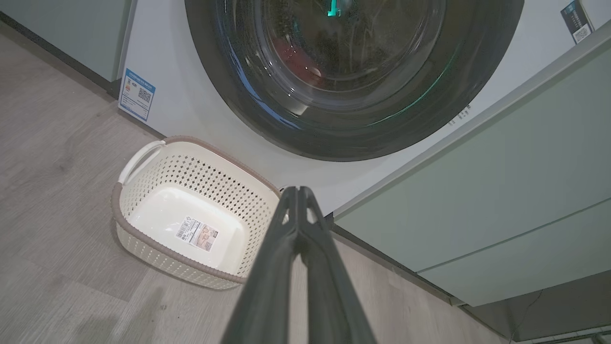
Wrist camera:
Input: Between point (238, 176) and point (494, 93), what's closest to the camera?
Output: Point (494, 93)
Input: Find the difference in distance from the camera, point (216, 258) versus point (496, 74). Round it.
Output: Approximately 15cm
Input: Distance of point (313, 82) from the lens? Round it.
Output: Approximately 46cm
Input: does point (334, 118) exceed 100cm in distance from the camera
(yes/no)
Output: No
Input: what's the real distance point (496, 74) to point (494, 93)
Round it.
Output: Approximately 3cm
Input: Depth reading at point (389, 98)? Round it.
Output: Approximately 43cm
